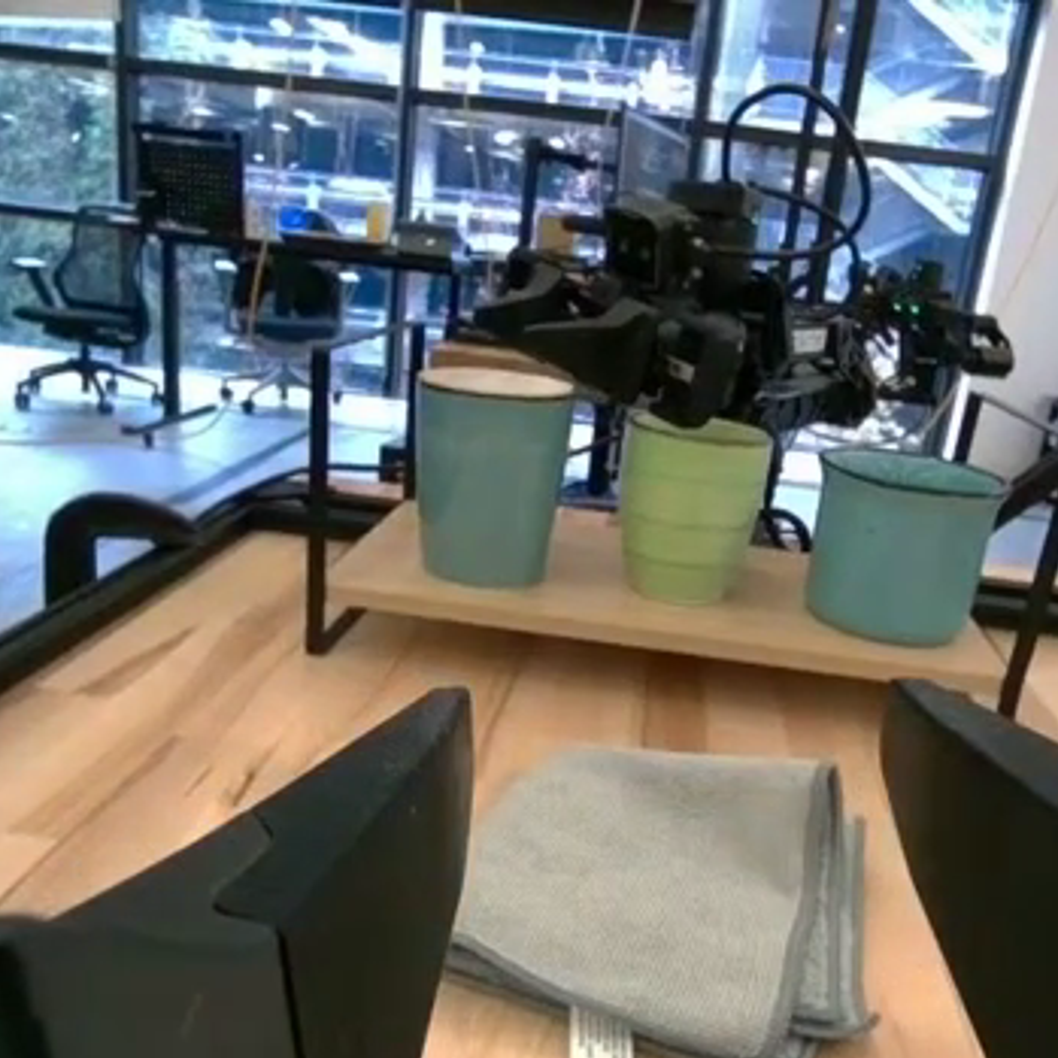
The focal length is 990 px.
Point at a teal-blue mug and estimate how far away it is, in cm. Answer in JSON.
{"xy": [495, 413], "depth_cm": 55.0}
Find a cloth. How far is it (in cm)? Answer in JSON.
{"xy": [665, 880], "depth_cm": 38.4}
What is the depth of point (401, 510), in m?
0.71
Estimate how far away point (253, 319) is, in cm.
429.6
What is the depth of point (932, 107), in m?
4.31
